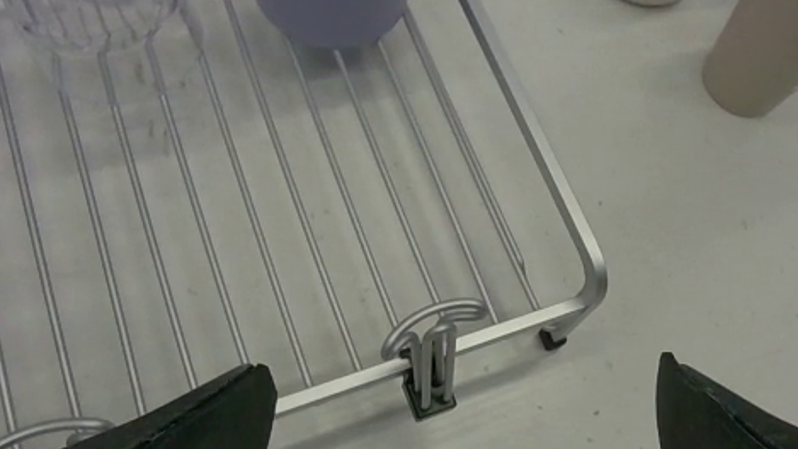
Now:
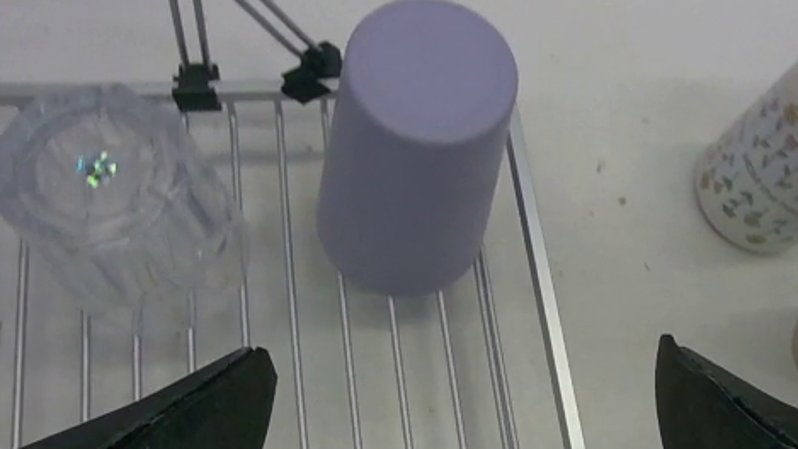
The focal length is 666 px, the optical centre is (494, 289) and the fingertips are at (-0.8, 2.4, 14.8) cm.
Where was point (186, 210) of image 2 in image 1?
out of view
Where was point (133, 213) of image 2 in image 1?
out of view
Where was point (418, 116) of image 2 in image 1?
out of view
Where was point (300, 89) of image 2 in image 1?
out of view
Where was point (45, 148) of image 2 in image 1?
out of view
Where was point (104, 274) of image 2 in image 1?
[65, 3]
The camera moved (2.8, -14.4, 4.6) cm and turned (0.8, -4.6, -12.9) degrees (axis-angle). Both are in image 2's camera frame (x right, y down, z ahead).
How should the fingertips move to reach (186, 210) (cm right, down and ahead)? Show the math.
In image 1: out of view, so can't triangulate
Estimated depth ≈ 24.7 cm
Right of the camera = (x - centre x) * depth / focal length = (186 - 494) * 24.7 / 666 = -11.4 cm
Down from the camera = (y - centre y) * depth / focal length = (210 - 289) * 24.7 / 666 = -2.9 cm
Offset = (right, down, depth) - fingertips = (-11.4, -2.9, 24.7) - (-0.8, 2.4, 14.8) = (-10.6, -5.3, 9.9) cm
Between the fingers? no
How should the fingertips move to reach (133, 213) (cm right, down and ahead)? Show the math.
In image 1: out of view, so can't triangulate
Estimated depth ≈ 23.3 cm
Right of the camera ≈ -12.8 cm
Down from the camera ≈ -2.7 cm
Offset = (right, down, depth) - fingertips = (-12.8, -2.7, 23.3) - (-0.8, 2.4, 14.8) = (-12.0, -5.1, 8.5) cm
Between the fingers? no
